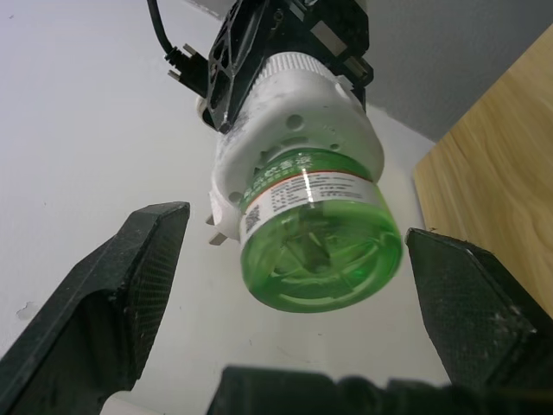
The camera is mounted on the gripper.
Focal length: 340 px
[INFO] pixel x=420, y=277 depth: 3.9 inches.
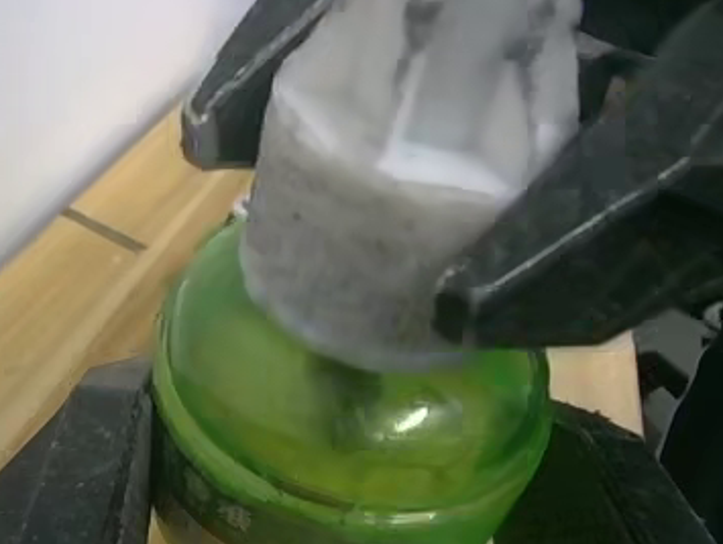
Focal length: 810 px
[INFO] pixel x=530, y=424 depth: 3.0 inches.
